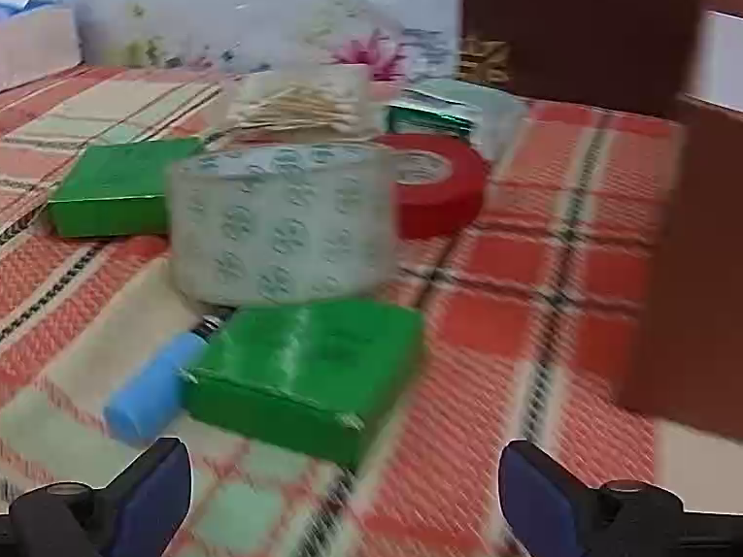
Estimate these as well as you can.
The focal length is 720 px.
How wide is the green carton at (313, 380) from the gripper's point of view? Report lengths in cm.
6 cm
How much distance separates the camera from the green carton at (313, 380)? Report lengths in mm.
207 mm
